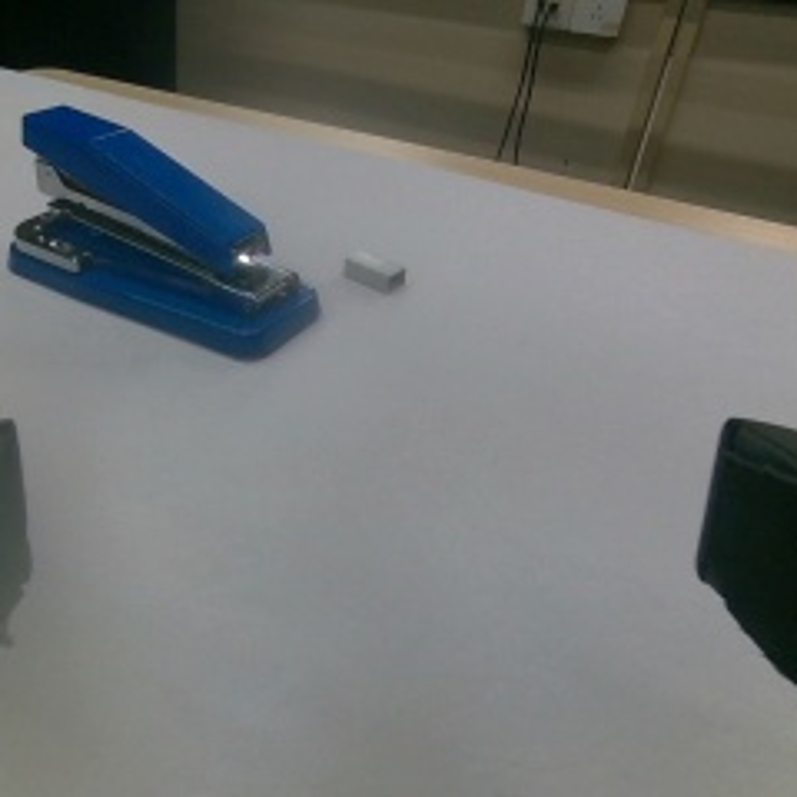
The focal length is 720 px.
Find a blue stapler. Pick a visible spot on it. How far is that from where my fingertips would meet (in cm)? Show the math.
Where the fingertips would meet: pixel (354, 439), depth ≈ 11.2 cm
Blue stapler: pixel (141, 244), depth ≈ 27.9 cm
Ahead = object depth - fingertip depth = 27.9 - 11.2 = 16.7 cm
Right of the fingertips ≈ -6.9 cm
Down from the fingertips ≈ -6.6 cm
Total distance = √(ahead² + right² + down²) = √(16.7² + (-6.9)² + (-6.6)²) = 19.2 cm
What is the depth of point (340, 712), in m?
0.153
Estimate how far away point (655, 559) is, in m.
0.189
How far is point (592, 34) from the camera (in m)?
1.298
